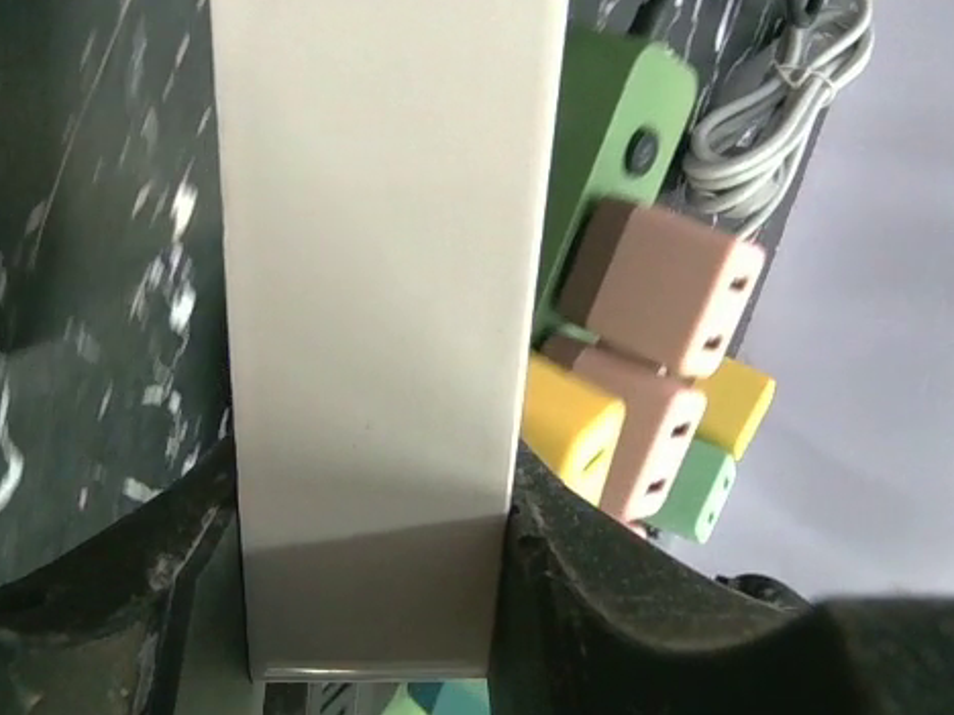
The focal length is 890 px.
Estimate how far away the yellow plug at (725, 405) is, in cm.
44.0
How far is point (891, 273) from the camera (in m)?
0.738
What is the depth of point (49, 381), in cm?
16.1
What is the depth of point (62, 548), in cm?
18.0
